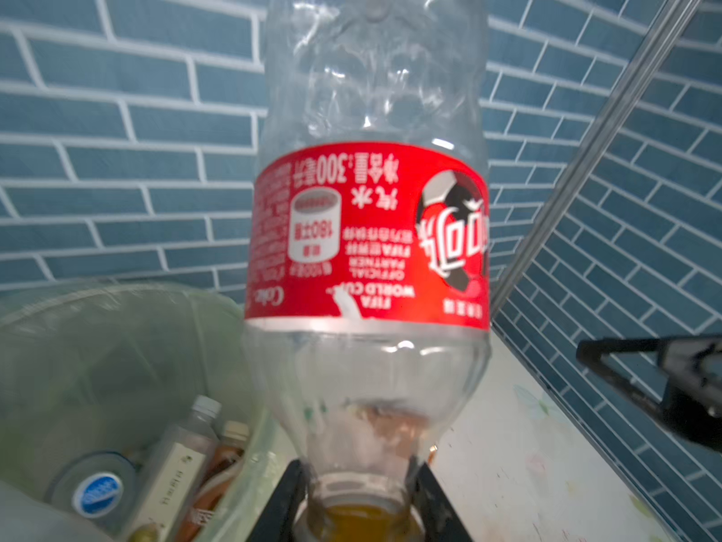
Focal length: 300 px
**Question:** What distance separates the point at (67, 159) from the camera? (Unit: inches) Answer in JSON.
**Answer:** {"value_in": 12.5}

**Question:** Distance from camera: which is greater, the point at (349, 318) or the point at (196, 100)? Answer in JSON.
**Answer:** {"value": "point at (196, 100)"}

**Question:** distance camera the point at (462, 304)
(Unit: inches) Answer in JSON.
**Answer:** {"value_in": 3.0}

**Question:** The point at (644, 109) or the point at (524, 334), farther from camera? Answer in JSON.
**Answer:** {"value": "point at (524, 334)"}

